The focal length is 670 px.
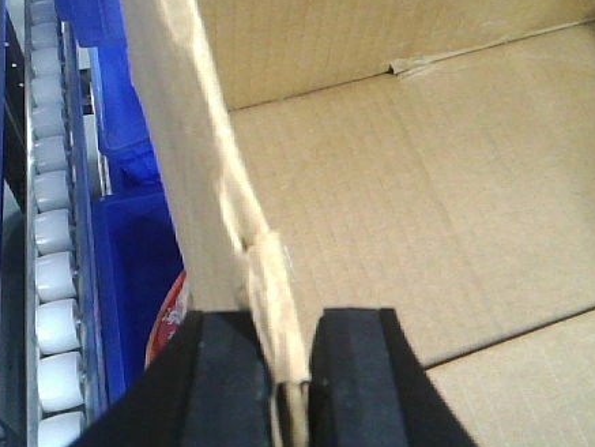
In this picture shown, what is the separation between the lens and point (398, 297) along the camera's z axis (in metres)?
0.314

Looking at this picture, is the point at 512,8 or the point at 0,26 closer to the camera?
the point at 512,8

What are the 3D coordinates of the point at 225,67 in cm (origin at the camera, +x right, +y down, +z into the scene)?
(-3.4, -7.3, 31.0)

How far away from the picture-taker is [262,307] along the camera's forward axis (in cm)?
9.6

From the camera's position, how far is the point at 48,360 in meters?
0.425

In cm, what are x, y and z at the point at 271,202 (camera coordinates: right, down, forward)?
(-1.3, -1.0, 32.7)

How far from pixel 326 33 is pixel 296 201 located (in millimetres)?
82

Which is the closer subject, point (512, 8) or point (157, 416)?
point (157, 416)

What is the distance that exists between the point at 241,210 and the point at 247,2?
0.198 metres

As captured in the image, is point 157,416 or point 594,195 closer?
point 157,416

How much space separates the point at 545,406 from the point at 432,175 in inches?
4.59

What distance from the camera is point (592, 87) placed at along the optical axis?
1.233 ft

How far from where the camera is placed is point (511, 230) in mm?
335

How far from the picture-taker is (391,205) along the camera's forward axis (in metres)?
0.333

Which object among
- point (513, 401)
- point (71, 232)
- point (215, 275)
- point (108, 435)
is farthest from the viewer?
point (71, 232)

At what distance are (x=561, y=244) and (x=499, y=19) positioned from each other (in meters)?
0.122

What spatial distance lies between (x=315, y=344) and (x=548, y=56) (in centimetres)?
33.1

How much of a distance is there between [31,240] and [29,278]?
35mm

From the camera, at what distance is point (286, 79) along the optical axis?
1.098ft

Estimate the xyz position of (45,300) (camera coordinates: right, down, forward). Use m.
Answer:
(-0.166, 0.051, 0.448)

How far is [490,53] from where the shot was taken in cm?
37.7

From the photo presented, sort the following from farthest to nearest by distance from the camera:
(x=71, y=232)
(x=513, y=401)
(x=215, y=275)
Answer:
(x=71, y=232) > (x=513, y=401) > (x=215, y=275)

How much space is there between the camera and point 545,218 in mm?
340
